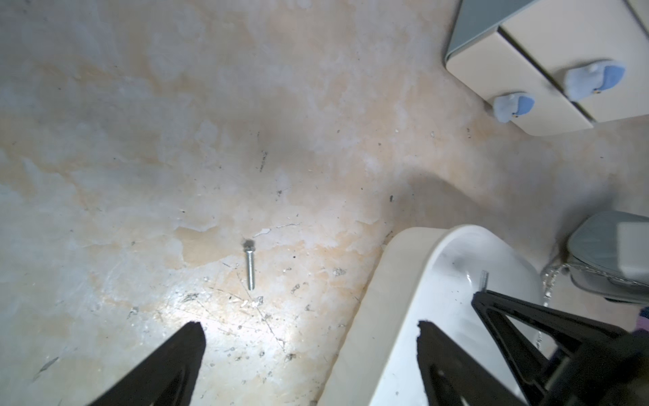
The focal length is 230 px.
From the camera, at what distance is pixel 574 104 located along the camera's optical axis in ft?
0.739

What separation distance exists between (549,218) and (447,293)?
0.659 feet

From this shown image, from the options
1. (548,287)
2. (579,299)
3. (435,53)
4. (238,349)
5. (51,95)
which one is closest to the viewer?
(51,95)

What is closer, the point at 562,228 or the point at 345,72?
the point at 345,72

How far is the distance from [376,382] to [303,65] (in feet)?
0.767

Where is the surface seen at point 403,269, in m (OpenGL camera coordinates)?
(0.071, -0.049, -0.182)

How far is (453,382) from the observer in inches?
2.81

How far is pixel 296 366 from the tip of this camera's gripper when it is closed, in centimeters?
13.9

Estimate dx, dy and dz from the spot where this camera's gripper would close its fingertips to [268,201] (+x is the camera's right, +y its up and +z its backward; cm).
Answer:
(-3.9, 5.2, -9.2)

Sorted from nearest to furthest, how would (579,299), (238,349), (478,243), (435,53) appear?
(238,349) < (478,243) < (435,53) < (579,299)

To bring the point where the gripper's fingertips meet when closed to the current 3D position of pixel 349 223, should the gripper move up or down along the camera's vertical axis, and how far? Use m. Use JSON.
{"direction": "up", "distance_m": 0.033}

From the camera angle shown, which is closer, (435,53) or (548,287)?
(435,53)

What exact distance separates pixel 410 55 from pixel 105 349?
34.2 cm

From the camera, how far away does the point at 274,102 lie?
7.27 inches

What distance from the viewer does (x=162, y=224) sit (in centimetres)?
16.4

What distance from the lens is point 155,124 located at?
0.159m

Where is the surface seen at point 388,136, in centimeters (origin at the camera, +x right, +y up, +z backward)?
(7.2, 6.2, -22.2)

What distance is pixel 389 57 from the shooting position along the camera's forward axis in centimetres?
21.8

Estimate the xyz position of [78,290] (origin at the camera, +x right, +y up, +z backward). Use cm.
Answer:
(-15.7, -5.4, -15.0)

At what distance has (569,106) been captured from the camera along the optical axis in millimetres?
225

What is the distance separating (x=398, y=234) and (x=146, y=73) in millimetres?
234

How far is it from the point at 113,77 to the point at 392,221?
24.5 cm

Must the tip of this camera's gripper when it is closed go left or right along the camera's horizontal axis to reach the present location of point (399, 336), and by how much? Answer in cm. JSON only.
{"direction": "right", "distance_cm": 5.9}

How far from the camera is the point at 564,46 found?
182 millimetres

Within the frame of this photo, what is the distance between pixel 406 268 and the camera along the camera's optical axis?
7.08 inches

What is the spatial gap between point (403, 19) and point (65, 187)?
0.303 metres
